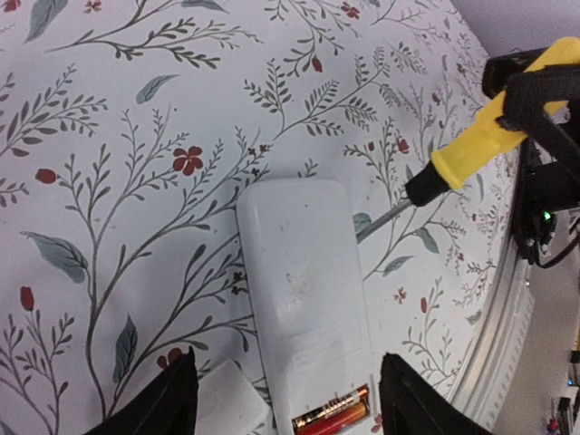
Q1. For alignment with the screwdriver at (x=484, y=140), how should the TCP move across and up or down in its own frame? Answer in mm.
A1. right 72 mm, then up 70 mm

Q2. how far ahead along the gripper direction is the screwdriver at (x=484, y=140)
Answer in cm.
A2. ~3.7 cm

